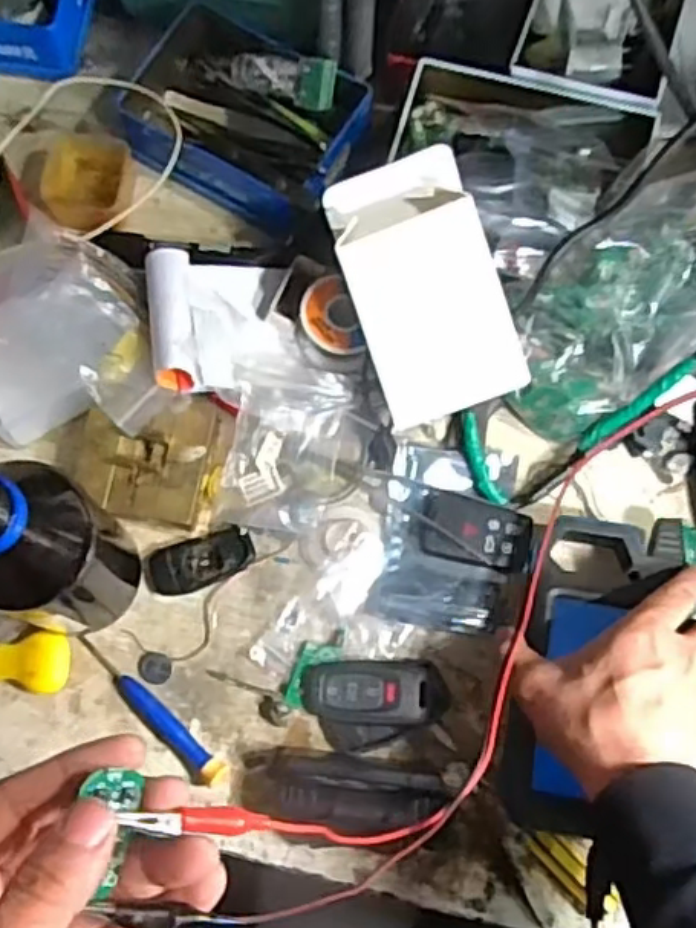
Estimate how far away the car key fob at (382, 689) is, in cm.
52.4
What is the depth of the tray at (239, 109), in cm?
57.8
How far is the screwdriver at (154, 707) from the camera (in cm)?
53.3
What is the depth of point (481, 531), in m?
0.528
